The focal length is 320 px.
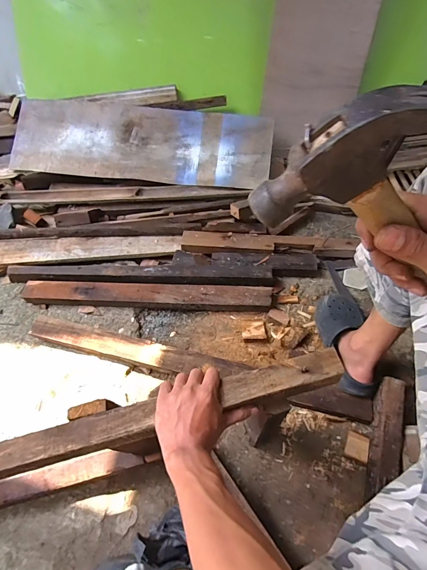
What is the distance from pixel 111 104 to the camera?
45.98 inches

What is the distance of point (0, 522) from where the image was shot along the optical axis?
689mm

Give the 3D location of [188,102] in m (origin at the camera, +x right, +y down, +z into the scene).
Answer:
(-0.093, -0.688, 1.196)

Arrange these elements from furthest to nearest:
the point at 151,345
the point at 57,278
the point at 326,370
the point at 57,278 → the point at 151,345 → the point at 326,370

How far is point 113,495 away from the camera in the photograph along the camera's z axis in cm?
71.6

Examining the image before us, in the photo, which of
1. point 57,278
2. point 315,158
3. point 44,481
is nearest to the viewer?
point 315,158

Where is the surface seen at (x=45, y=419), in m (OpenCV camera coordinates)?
(-0.420, 0.335, 0.795)

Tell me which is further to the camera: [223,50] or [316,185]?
[223,50]

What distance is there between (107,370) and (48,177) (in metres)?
0.76

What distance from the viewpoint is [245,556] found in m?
0.24

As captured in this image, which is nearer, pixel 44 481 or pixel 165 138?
pixel 44 481

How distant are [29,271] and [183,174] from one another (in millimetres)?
601

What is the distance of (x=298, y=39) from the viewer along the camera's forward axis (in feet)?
3.54

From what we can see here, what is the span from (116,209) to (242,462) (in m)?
0.87

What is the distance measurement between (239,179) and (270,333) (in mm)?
549

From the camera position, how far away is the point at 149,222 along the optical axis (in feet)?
3.48

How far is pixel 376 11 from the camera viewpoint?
1.07 m

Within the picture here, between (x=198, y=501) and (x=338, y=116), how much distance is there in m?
0.34

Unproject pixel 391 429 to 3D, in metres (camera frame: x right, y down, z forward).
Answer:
(0.373, 0.304, 0.686)

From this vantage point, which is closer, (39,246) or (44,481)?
(44,481)

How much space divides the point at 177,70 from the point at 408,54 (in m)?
0.89

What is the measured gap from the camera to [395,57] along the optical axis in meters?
1.22

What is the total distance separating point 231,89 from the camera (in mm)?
1242
